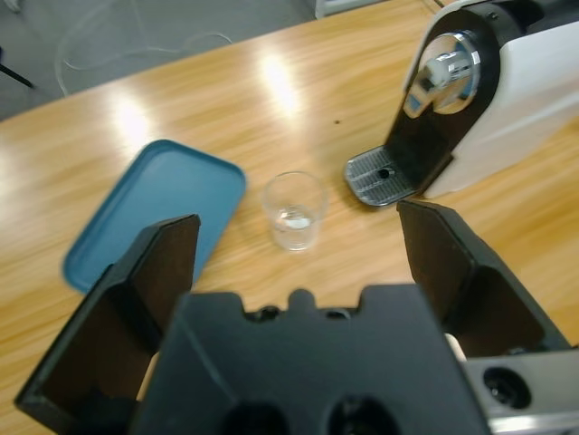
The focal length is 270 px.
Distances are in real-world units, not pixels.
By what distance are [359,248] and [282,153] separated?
0.609 feet

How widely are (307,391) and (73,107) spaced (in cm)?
59.4

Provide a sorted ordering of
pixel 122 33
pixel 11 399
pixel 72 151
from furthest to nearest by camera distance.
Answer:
pixel 122 33
pixel 72 151
pixel 11 399

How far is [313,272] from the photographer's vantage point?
346 mm

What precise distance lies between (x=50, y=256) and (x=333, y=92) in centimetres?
48.5

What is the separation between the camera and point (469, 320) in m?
0.082

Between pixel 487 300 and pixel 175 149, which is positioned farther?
pixel 175 149

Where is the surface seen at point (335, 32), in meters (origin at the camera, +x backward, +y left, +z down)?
(-0.508, -0.075, -0.384)

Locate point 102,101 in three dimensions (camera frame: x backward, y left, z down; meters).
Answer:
(-0.445, 0.323, -0.222)

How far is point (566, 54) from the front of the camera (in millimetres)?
206

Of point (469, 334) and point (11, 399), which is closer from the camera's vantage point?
point (469, 334)

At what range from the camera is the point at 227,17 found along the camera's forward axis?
1.654m

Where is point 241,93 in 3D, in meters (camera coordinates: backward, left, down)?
(-0.453, 0.092, -0.238)

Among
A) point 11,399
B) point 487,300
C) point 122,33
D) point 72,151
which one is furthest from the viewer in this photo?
point 122,33

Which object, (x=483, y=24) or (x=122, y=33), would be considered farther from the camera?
(x=122, y=33)

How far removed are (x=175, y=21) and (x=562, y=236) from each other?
2151 millimetres

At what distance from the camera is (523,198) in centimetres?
38.5

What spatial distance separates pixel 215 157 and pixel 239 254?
14.9 centimetres

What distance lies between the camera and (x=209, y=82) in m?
0.461

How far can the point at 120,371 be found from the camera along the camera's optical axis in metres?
0.074

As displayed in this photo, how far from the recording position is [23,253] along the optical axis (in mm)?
354

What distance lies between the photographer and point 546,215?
1.232 ft

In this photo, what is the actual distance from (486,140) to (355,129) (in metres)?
0.202
